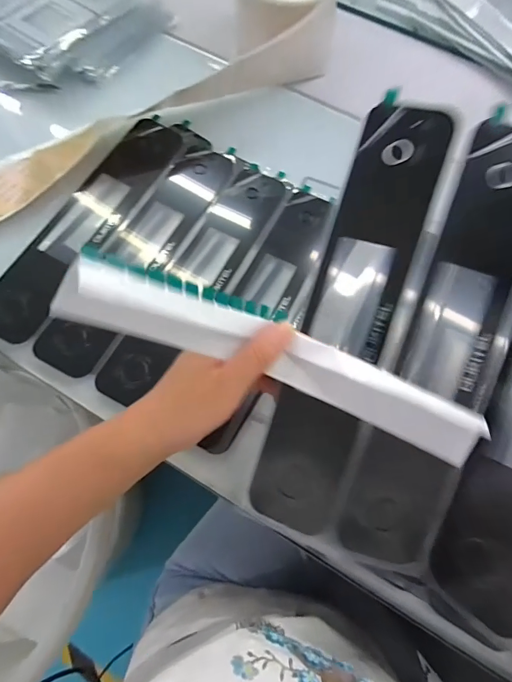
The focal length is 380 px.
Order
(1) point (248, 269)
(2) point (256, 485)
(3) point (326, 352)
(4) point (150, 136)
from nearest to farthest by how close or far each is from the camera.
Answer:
(3) point (326, 352), (2) point (256, 485), (1) point (248, 269), (4) point (150, 136)

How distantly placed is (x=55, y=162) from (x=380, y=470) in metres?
0.464

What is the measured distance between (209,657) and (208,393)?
0.149m

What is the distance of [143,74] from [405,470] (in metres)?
0.628

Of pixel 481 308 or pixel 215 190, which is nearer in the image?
pixel 481 308

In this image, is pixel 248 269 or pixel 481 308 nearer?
pixel 481 308

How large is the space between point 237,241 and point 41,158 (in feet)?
0.822

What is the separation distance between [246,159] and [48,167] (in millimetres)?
232

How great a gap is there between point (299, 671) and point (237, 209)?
16.48 inches

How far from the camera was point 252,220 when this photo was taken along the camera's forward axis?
1.467 ft

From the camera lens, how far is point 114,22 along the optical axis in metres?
0.507

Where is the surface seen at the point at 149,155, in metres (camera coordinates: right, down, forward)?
(-0.128, -0.223, 0.461)

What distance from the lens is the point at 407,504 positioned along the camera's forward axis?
0.278 metres

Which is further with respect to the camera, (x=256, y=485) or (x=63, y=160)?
(x=63, y=160)

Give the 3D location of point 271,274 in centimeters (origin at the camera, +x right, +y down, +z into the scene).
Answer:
(1.7, -7.4, 42.5)

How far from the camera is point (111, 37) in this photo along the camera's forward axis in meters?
0.512

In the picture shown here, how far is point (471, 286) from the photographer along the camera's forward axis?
0.869 feet

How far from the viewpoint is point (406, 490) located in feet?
0.906

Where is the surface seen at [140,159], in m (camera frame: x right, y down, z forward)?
(-0.137, -0.217, 0.457)

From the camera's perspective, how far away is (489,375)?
26.8 cm

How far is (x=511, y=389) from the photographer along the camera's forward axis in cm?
25.8

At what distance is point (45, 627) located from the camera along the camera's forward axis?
2.070 feet

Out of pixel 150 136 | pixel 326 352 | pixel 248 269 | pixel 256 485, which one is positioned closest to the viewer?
pixel 326 352
